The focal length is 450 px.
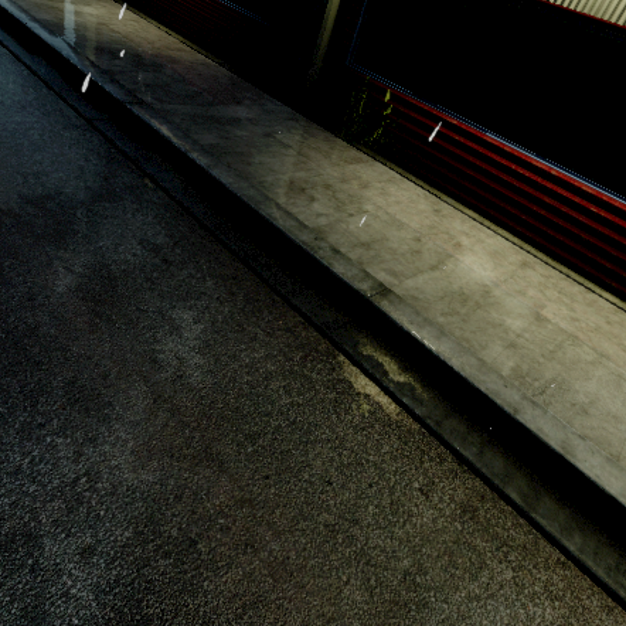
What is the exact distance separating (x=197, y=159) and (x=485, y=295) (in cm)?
331

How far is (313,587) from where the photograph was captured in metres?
2.33

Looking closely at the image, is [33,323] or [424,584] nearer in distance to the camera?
[424,584]

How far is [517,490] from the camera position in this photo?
304 cm

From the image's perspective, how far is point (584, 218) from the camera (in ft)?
18.0

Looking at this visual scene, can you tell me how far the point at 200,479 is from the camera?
100 inches

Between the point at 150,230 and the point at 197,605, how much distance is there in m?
2.98

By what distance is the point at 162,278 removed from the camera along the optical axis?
3.64 metres

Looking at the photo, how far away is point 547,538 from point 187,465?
221 centimetres

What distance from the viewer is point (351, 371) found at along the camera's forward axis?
3.49 metres

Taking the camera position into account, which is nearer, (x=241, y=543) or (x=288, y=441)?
(x=241, y=543)

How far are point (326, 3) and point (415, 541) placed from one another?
7213mm

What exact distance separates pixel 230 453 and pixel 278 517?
17.3 inches

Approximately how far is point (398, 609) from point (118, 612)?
1.30m

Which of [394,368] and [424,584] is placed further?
[394,368]

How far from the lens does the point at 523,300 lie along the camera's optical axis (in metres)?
4.57

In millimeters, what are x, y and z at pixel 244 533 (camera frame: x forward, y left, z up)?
(2413, 348, -1100)

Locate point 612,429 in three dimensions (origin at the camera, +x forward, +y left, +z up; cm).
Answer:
(346, -222, -85)

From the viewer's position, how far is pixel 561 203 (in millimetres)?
5599

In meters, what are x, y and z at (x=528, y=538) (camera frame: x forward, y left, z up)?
(2.89, -1.30, -1.35)

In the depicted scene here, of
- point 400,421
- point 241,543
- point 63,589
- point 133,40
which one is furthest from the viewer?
point 133,40

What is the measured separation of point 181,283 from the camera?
366 centimetres

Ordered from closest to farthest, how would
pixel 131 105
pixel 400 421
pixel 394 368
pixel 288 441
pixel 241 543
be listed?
pixel 241 543, pixel 288 441, pixel 400 421, pixel 394 368, pixel 131 105
